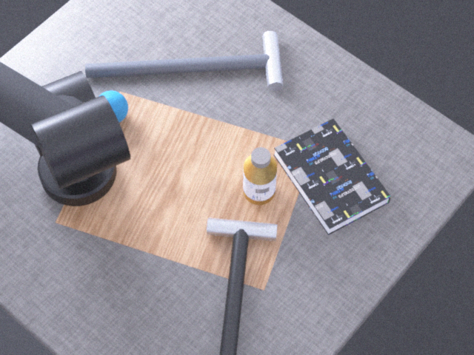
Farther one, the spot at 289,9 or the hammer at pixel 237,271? spot at 289,9
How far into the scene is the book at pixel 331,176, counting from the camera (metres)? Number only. 1.51
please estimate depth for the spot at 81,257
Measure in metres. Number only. 1.47
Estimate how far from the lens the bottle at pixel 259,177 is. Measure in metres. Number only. 1.44
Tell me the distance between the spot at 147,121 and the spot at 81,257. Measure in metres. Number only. 0.27
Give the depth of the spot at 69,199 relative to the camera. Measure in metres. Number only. 1.49
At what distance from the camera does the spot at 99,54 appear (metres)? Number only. 1.66
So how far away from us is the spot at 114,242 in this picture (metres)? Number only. 1.48
